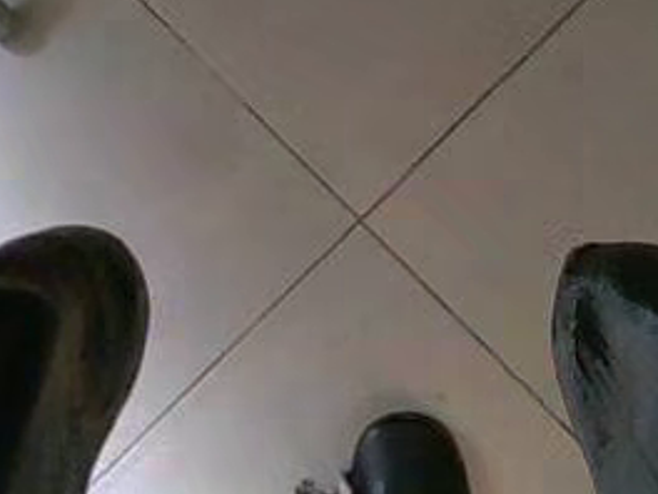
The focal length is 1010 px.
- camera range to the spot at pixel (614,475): 9.1 cm
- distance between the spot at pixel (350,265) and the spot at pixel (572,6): 20.9 cm
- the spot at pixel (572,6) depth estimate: 62.3 cm
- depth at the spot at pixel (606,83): 62.0 cm
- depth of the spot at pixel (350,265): 62.9 cm
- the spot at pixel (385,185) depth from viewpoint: 62.8 cm
